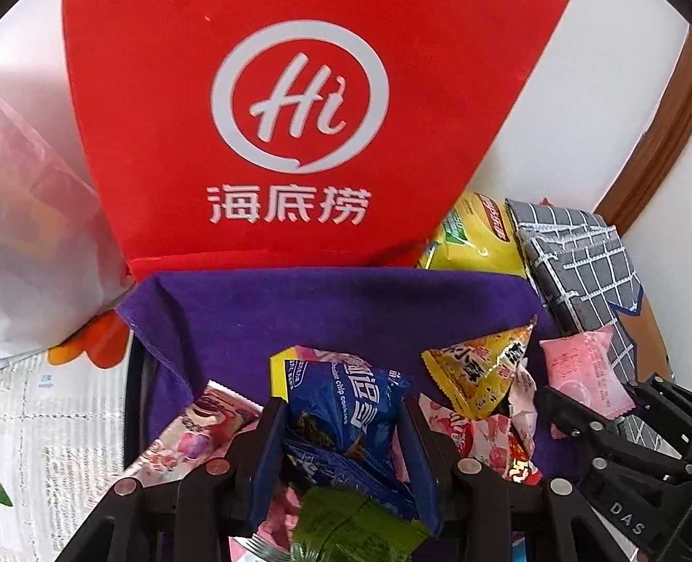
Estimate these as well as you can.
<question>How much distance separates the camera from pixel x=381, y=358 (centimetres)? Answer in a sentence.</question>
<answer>The depth of pixel x=381, y=358 is 22.5 centimetres.</answer>
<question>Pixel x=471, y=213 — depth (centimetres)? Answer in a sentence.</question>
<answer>The estimated depth of pixel x=471, y=213 from the camera is 29.8 centimetres.</answer>
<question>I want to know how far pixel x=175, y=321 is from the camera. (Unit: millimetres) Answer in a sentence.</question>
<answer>The range from the camera to pixel x=175, y=321 is 194 millimetres.</answer>
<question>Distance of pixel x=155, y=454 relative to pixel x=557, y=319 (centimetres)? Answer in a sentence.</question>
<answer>The distance separating pixel x=557, y=319 and pixel x=155, y=454 is roughly 33.4 centimetres.</answer>
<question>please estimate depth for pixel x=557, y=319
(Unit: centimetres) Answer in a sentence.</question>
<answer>The camera is separated from pixel x=557, y=319 by 26.1 centimetres.</answer>
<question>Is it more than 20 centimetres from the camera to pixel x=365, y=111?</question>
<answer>No</answer>
